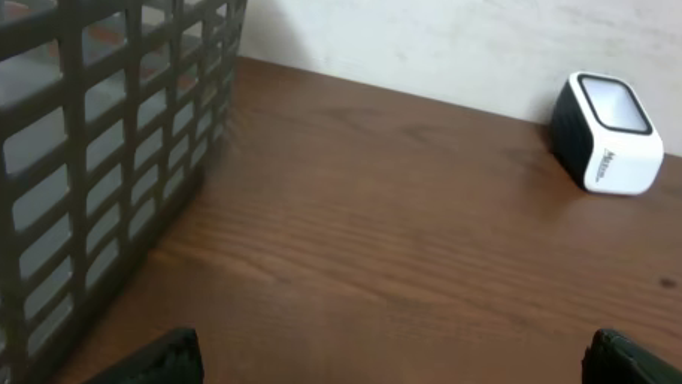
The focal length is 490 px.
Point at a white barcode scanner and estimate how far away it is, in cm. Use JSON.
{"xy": [606, 142], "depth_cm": 47.9}
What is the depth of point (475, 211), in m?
0.435
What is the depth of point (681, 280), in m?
0.419
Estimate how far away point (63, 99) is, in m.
0.158
